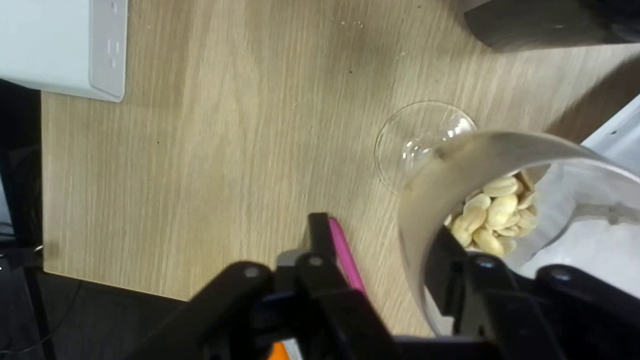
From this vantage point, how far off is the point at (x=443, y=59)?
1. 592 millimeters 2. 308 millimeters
2
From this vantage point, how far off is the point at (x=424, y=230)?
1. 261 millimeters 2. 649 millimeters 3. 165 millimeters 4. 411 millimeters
3
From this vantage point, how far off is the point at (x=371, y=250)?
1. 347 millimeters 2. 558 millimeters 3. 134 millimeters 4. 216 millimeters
1
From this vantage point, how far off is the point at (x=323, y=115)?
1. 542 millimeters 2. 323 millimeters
2
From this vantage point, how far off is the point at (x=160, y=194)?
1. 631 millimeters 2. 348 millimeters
2
